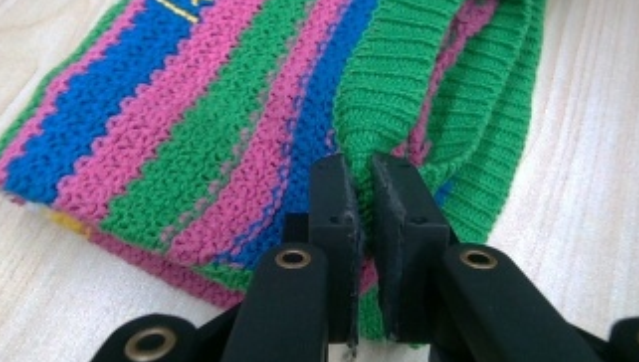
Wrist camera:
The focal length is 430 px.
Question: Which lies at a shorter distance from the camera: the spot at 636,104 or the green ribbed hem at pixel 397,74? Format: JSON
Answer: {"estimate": "green ribbed hem at pixel 397,74"}

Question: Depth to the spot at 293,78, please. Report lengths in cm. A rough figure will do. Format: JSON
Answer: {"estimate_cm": 12}

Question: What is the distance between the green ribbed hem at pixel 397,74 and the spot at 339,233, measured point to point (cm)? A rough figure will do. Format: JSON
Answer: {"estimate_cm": 5}

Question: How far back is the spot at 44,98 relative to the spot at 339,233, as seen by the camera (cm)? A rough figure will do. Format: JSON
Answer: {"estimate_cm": 3}

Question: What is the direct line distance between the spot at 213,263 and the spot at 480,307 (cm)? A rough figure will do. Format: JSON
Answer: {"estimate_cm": 6}

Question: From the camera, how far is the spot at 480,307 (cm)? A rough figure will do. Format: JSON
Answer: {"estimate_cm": 6}

